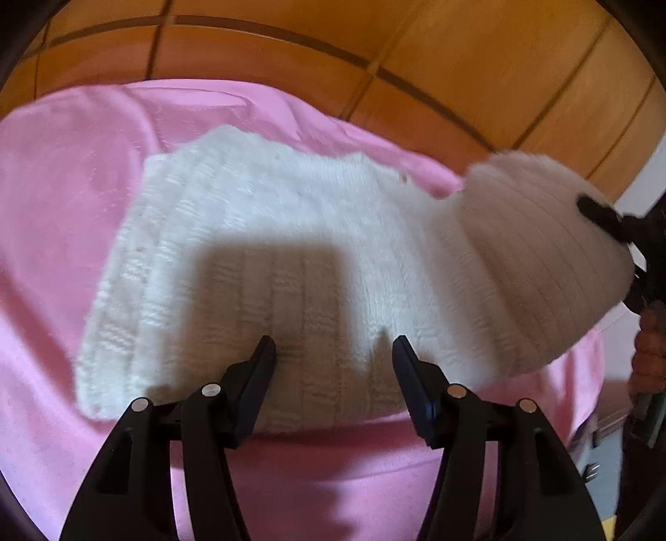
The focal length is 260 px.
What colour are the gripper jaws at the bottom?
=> The gripper jaws are black.
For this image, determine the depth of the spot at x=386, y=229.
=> In this image, the depth of the spot at x=386, y=229 is roughly 19.0 cm.
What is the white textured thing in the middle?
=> A knitted garment or cloth
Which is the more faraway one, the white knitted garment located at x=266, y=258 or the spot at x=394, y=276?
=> Of the pair the white knitted garment located at x=266, y=258 and the spot at x=394, y=276, the one farther out is the spot at x=394, y=276.
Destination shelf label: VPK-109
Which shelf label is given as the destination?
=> The destination shelf label is VPK-109.
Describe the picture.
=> A white knitted item lies on a pink cloth in front of brown panels, with black gripper jaws in the foreground and a hand holding a black device at the right that is lifting one side of the knit.
